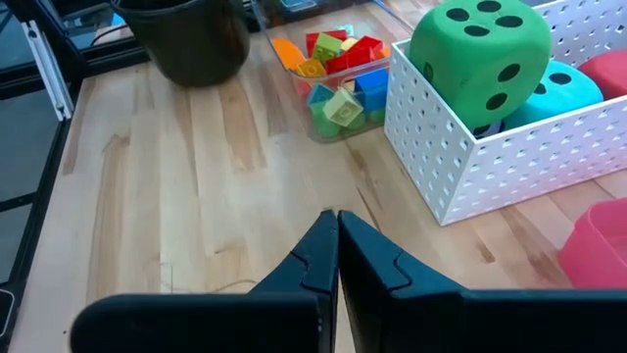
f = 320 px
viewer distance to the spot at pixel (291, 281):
61 mm.
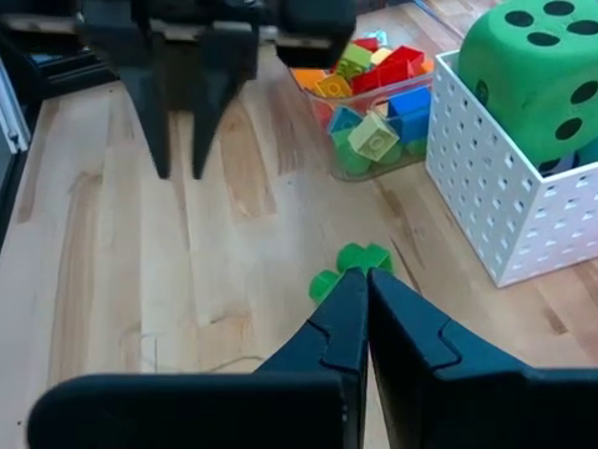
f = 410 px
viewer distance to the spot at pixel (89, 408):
37 mm.
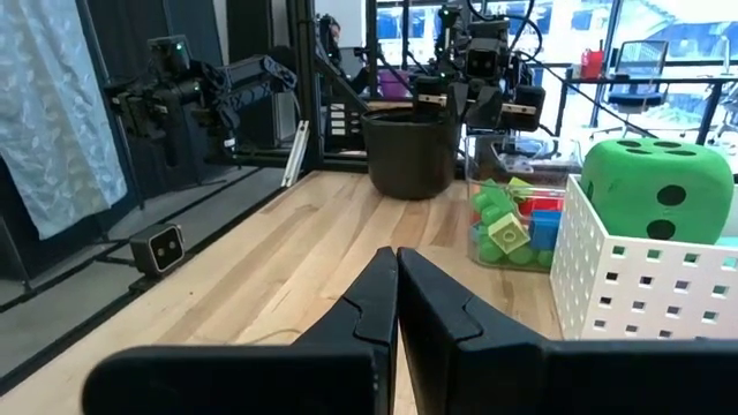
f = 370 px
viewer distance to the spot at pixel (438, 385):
67 mm.
